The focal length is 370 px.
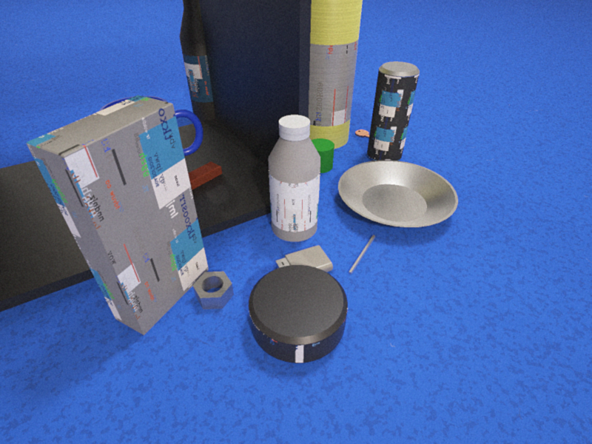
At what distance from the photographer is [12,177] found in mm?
498

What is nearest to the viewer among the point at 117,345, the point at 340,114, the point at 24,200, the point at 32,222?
the point at 117,345

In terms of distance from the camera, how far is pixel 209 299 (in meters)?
0.338

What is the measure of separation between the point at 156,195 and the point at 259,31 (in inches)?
9.52

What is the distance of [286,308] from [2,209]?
1.258 ft

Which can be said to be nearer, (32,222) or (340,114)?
(32,222)

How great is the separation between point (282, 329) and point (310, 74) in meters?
0.373

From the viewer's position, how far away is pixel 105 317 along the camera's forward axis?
34.0cm

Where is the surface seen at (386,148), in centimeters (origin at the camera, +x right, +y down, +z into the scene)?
(13.1, -10.6, 53.2)

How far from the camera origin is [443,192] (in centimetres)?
46.7

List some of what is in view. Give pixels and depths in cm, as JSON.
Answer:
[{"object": "box", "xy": [128, 205], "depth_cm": 26.4}, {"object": "bottle", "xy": [294, 180], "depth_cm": 36.8}, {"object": "can", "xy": [297, 313], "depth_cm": 30.1}]

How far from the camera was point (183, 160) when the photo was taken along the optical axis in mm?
301

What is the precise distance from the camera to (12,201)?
457 mm

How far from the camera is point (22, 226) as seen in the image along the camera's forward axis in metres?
0.420

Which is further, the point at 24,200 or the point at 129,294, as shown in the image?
the point at 24,200

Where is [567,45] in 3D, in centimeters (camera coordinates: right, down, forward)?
(79.2, -51.6, 107.7)

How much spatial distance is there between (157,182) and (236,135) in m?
0.325

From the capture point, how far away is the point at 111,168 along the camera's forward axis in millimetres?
242
